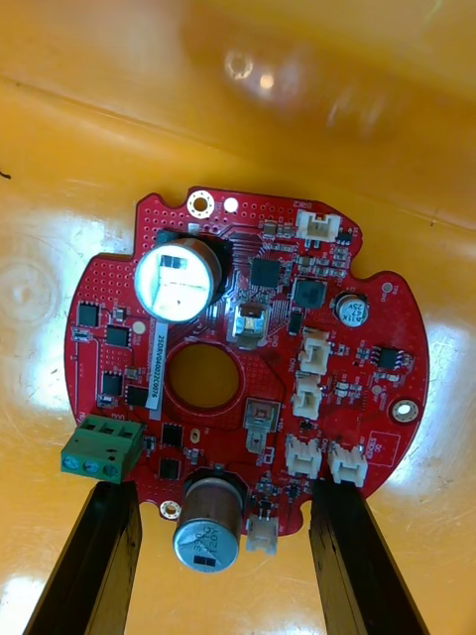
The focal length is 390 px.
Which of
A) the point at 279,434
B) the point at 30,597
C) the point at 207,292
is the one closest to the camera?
the point at 207,292

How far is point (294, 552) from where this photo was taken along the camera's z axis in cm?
12.5

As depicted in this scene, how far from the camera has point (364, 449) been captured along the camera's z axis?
0.097 meters

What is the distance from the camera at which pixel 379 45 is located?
0.281 ft

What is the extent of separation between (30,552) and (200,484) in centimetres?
6.7

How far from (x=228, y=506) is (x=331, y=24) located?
0.113 m

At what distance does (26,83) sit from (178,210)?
1.73 inches

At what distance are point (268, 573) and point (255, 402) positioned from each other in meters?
0.072

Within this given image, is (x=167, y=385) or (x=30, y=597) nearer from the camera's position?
(x=167, y=385)

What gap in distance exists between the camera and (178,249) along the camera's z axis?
7.4cm

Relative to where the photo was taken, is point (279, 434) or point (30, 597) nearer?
point (279, 434)

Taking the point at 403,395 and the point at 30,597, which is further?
the point at 30,597

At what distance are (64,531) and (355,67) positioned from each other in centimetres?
15.1

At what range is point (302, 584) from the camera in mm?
130

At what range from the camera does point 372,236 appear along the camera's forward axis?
97 millimetres

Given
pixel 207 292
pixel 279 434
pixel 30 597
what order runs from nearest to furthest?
pixel 207 292 → pixel 279 434 → pixel 30 597

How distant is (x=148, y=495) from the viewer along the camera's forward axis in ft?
0.359

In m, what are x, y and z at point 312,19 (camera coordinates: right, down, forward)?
(0.018, -0.063, 0.084)

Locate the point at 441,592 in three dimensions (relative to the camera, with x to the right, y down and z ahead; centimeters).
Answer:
(7.3, 9.8, 13.2)

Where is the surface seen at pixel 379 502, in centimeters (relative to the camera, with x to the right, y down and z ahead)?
(4.7, 6.1, 12.0)

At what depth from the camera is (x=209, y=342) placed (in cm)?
9.6

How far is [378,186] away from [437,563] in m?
0.124

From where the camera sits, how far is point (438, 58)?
87 mm
